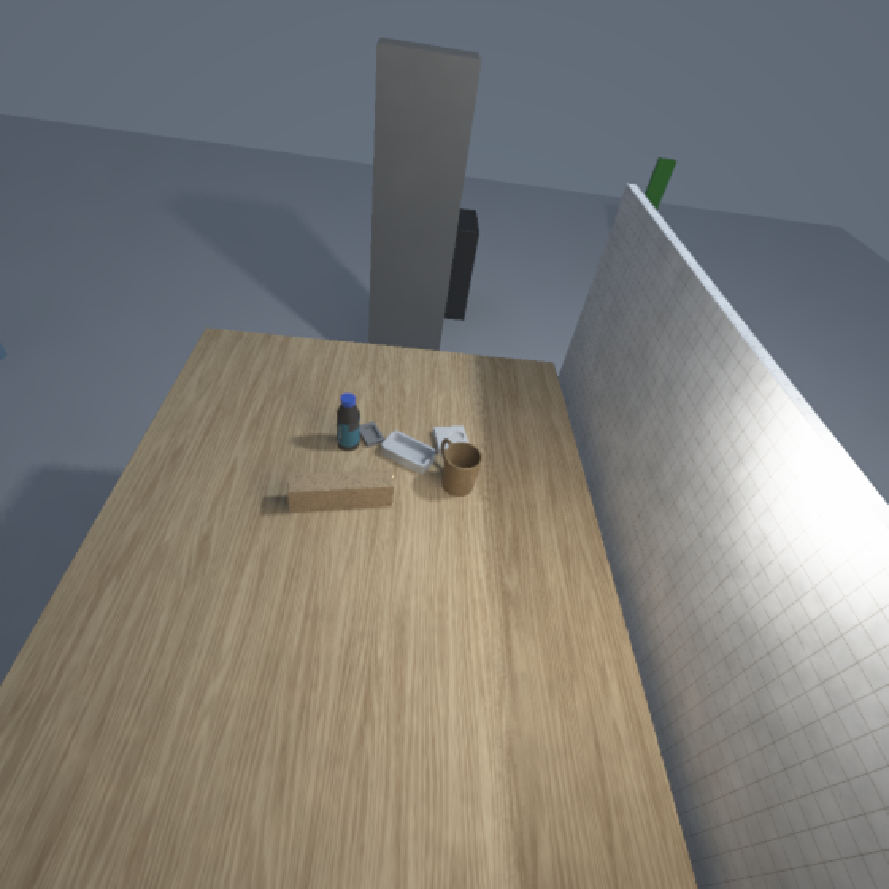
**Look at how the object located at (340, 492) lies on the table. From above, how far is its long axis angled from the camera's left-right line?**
10 degrees.

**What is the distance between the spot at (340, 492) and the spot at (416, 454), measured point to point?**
21.7 cm.

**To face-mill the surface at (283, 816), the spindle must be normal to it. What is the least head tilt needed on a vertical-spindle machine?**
0 degrees.

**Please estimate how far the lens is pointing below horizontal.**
45 degrees.

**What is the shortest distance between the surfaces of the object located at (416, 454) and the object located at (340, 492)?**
7.2 cm.

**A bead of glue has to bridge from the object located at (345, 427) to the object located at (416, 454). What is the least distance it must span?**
5.1 cm.

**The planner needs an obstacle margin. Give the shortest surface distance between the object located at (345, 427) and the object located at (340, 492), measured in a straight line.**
11.1 cm.

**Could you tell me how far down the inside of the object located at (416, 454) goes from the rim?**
1.9 cm.

